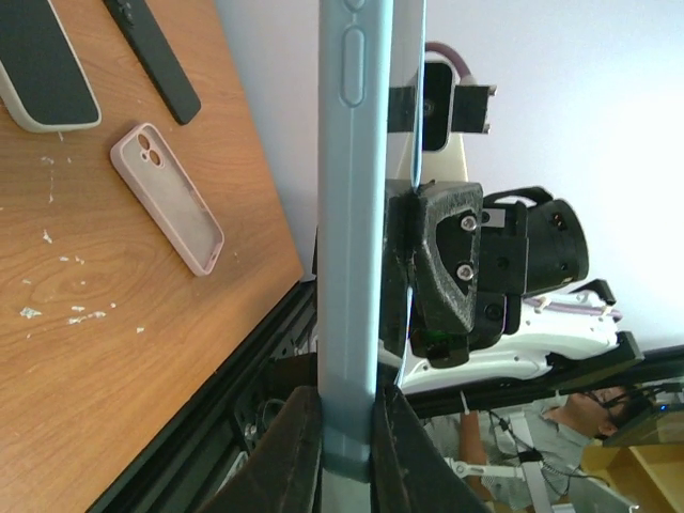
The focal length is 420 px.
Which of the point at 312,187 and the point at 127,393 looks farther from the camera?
the point at 312,187

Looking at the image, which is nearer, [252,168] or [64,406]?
[64,406]

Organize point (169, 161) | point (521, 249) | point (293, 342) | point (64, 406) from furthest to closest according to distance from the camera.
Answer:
point (293, 342) > point (169, 161) > point (64, 406) > point (521, 249)

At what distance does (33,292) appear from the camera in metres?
0.259

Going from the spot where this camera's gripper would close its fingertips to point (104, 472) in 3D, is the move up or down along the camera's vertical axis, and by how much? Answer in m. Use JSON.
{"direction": "down", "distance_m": 0.107}

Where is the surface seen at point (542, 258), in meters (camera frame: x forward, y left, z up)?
(0.255, -0.125, 0.000)

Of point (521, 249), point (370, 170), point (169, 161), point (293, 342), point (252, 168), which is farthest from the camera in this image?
point (252, 168)

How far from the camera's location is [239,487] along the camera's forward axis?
2.13 inches

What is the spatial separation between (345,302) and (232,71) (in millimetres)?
698

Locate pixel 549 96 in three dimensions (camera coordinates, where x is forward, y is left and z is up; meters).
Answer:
(0.651, -0.332, 0.253)

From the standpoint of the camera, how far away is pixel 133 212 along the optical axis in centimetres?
36.6

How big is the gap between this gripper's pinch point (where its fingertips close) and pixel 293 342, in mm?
525

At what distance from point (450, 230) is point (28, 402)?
25.4 centimetres

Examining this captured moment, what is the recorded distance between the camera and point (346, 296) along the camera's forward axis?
3.00 inches

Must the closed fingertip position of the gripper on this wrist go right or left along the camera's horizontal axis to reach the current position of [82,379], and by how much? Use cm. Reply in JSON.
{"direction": "left", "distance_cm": 17.2}

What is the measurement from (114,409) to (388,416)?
28.8 centimetres

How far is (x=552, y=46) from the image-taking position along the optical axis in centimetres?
63.4

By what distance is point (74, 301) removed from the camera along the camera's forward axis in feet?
0.939

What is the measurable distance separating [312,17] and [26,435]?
0.697 m

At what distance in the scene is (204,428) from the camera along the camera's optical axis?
0.378 meters

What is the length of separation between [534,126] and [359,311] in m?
0.702

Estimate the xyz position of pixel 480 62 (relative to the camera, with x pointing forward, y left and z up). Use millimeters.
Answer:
(658, -225, 309)

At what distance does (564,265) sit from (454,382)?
0.264 metres

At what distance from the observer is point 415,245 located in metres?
0.124

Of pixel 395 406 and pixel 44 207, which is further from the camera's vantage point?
pixel 44 207

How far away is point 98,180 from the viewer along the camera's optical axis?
33.7 cm

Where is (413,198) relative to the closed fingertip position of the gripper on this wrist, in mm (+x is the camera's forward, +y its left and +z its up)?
(30, -21, 53)
